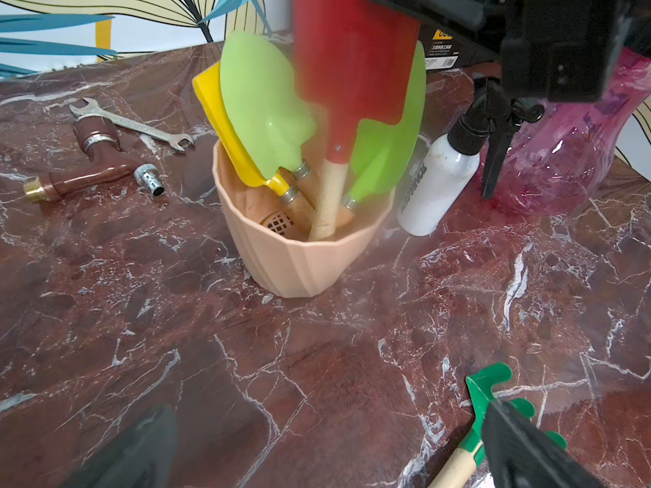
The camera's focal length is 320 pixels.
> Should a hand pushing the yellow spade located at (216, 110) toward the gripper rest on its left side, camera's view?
yes
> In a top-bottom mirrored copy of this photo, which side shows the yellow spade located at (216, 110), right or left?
left
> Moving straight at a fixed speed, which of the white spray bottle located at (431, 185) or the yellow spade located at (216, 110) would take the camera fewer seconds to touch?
the yellow spade
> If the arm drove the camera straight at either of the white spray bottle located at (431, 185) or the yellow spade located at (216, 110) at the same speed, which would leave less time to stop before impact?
the yellow spade
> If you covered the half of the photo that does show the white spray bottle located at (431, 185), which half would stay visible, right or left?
left
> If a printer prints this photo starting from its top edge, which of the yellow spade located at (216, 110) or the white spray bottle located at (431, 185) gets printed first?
the yellow spade
